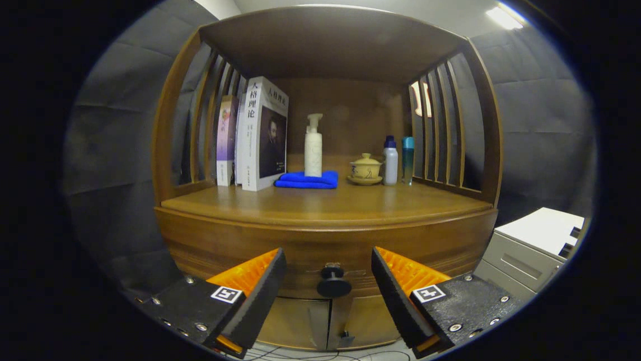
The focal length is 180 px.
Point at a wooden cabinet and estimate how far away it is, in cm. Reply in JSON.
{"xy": [328, 239], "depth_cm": 18.9}
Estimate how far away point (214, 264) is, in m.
0.189
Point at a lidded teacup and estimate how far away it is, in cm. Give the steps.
Pixel: (365, 169)
Opposite edges: (351, 169), (380, 169)
Apparent size = 380 - 351 = 29 px
Real size ~ 7.2 cm
Depth = focal length * real size / apparent size = 180 * 7.2 / 29 = 44.7 cm
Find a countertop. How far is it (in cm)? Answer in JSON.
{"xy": [322, 203], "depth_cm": 28.1}
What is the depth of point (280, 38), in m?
0.274
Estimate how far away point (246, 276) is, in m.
0.096
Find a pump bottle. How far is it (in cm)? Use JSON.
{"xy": [312, 146], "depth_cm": 43.3}
